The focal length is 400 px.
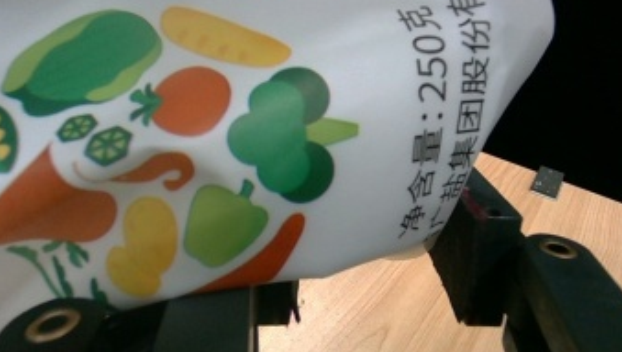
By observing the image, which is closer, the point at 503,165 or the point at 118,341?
the point at 118,341

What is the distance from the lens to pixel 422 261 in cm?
25.7

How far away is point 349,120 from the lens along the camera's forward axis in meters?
0.056

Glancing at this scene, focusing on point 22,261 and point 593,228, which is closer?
point 22,261

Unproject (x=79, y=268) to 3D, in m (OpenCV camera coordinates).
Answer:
(-0.034, 0.013, 0.060)

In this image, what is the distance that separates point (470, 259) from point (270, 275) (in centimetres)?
3.8

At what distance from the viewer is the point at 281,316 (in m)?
0.074

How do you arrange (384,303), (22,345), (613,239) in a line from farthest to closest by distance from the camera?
(613,239), (384,303), (22,345)

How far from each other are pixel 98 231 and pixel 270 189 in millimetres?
25

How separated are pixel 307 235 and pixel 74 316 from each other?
35 mm

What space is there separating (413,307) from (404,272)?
0.026 m

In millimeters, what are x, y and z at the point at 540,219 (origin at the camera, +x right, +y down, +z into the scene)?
(175, 33, 297)

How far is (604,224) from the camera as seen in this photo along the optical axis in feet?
0.966

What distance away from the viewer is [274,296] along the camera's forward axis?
0.072 meters

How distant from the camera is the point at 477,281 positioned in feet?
0.249

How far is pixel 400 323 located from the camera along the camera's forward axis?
0.719ft

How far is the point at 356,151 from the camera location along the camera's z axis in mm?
58

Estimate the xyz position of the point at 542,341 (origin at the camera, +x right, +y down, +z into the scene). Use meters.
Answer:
(0.040, 0.029, 0.068)

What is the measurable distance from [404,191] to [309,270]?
0.020 meters

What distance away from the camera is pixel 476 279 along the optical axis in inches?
2.98

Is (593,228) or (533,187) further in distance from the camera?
(533,187)

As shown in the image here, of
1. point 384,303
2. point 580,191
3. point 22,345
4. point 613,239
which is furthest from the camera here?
point 580,191
